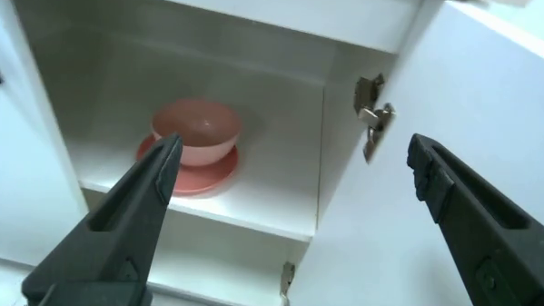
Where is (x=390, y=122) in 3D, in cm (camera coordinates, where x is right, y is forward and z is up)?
(10.2, 25.3, 2.6)

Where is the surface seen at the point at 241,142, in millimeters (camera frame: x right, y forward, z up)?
(-54, 547, 18)

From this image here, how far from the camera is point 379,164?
0.27 metres

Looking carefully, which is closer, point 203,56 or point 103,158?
point 103,158

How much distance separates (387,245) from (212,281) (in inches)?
19.53

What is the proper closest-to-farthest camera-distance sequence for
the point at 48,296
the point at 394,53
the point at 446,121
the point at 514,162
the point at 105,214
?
the point at 48,296 < the point at 105,214 < the point at 514,162 < the point at 446,121 < the point at 394,53

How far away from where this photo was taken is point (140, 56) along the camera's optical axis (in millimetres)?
700

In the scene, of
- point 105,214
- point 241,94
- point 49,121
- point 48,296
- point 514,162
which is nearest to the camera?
point 48,296

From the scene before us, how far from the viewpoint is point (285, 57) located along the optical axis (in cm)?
73.0

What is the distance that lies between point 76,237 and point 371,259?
245mm

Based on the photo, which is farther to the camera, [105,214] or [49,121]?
[49,121]

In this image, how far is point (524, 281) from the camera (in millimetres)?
65

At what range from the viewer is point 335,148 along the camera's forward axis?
0.44 metres

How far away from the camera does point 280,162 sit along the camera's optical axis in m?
0.52

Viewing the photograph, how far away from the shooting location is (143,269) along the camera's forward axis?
8.7 centimetres

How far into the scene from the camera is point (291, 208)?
0.46 meters

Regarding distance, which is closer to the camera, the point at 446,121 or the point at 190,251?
the point at 446,121

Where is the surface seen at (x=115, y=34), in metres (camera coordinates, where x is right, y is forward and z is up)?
(-0.386, 0.745, 0.295)

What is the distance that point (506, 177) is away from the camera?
0.463ft

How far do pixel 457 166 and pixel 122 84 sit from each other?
0.65m

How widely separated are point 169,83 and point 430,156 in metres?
0.62

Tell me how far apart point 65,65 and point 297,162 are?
0.53 m

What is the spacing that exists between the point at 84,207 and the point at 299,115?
0.42 m
